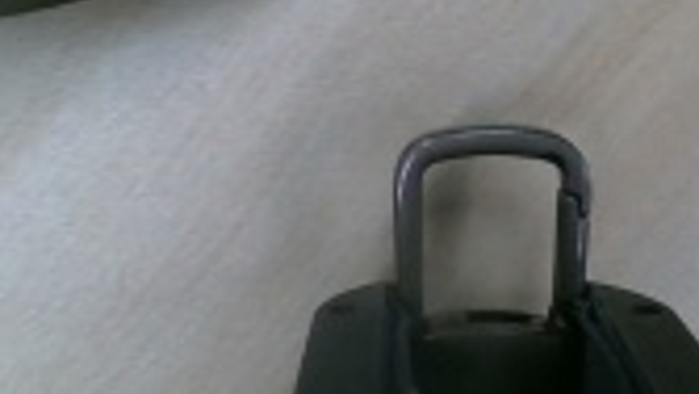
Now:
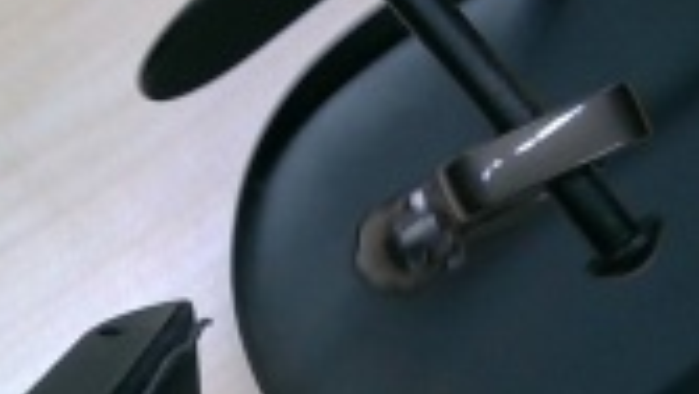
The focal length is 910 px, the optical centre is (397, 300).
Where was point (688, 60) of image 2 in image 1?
out of view
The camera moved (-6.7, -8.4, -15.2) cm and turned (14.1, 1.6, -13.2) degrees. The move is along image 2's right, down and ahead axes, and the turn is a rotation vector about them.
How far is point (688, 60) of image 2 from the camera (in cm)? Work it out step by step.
In image 1: out of view, so can't triangulate
Depth by eye ≈ 27.5 cm
